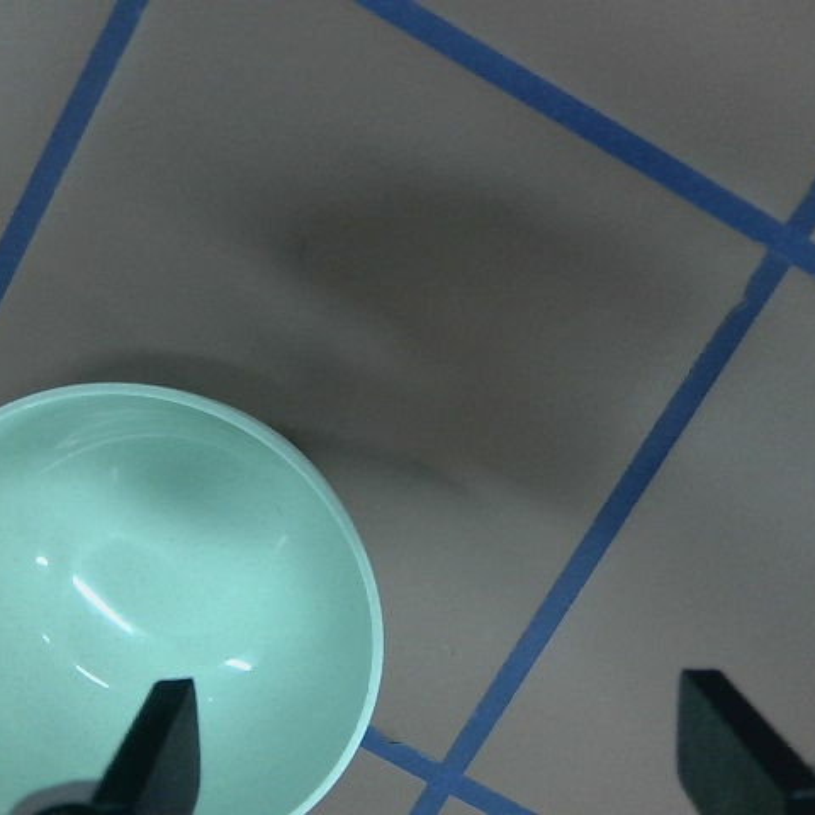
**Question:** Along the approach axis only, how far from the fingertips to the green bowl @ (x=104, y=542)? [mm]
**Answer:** approximately 118 mm

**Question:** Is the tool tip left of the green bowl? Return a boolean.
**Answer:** false

